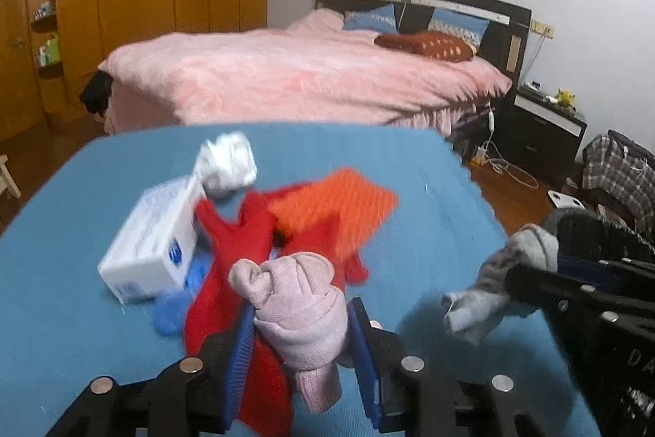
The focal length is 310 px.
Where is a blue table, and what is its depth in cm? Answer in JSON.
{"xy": [51, 336], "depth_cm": 16.1}
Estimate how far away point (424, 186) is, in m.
0.326
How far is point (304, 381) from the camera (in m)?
0.107
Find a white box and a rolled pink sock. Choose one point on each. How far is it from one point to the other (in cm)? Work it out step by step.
White box: at (151, 237), depth ≈ 18.4 cm
Rolled pink sock: at (301, 306), depth ≈ 10.8 cm
Offset in the image plane ≈ 10.0 cm
Depth offset = 18.4 - 10.8 = 7.6 cm
Total distance = sqrt(offset in the image plane^2 + depth offset^2) = sqrt(10.0^2 + 7.6^2) = 12.6 cm
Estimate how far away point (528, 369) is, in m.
0.151
